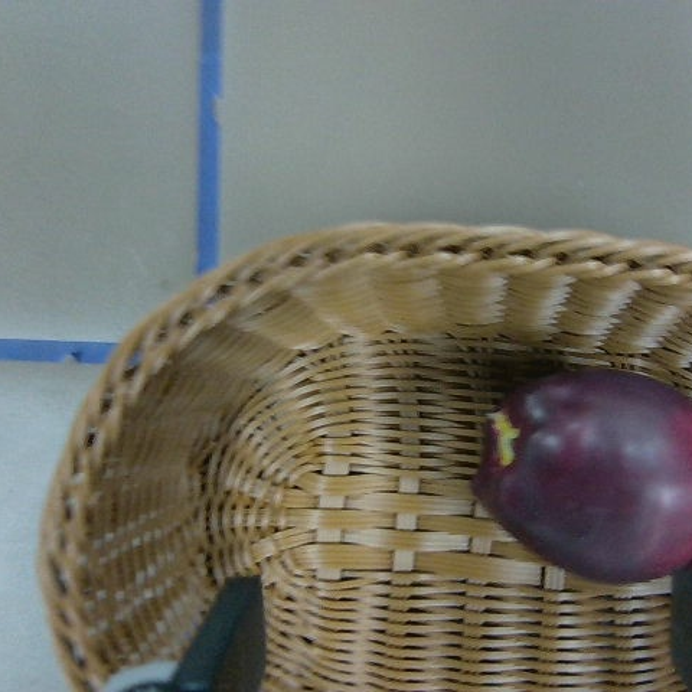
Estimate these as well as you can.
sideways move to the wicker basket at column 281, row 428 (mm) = left by 70
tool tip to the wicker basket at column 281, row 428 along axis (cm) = 13
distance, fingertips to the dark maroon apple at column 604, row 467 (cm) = 8
